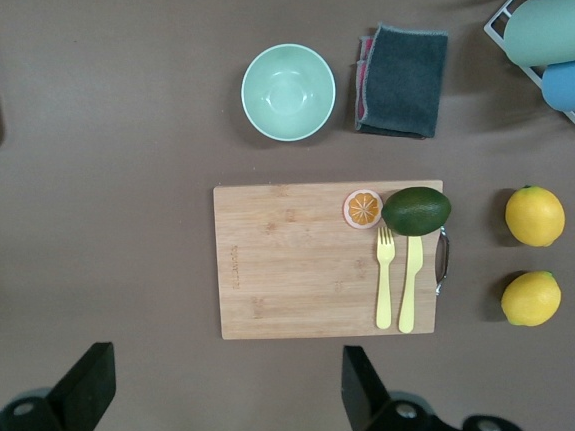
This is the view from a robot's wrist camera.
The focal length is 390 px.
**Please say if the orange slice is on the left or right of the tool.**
Hmm, right.

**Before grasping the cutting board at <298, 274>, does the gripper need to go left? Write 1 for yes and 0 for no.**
0

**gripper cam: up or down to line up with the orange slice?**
Up, in the camera frame.

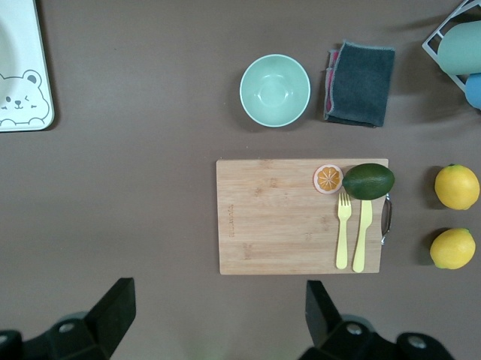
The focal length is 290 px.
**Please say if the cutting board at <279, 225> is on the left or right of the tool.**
Hmm, right.

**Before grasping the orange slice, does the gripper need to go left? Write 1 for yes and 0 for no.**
0

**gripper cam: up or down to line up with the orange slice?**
Up, in the camera frame.

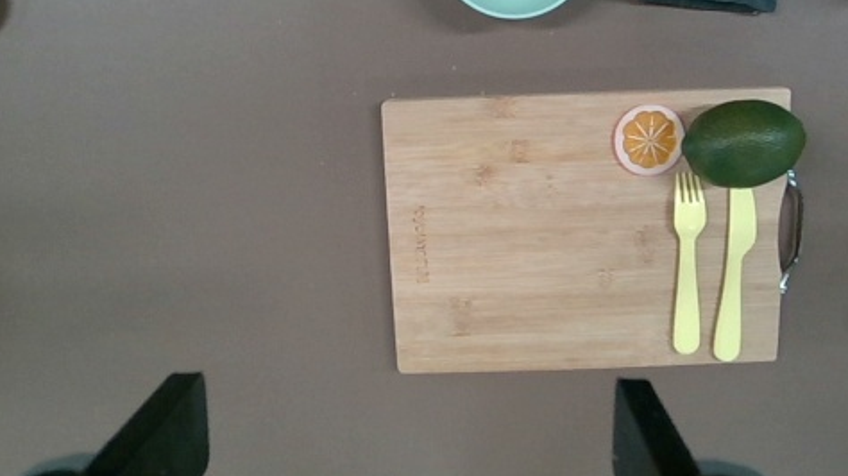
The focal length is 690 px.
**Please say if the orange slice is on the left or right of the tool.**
Hmm, right.

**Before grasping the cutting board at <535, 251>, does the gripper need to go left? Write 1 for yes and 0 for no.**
0

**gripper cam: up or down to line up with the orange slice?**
Up, in the camera frame.

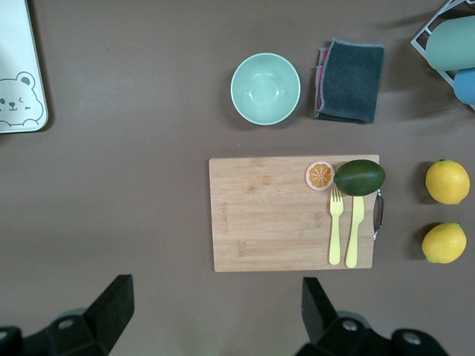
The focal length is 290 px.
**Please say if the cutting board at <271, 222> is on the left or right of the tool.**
Hmm, right.

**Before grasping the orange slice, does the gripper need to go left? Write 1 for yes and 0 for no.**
0

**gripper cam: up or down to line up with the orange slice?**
Up, in the camera frame.

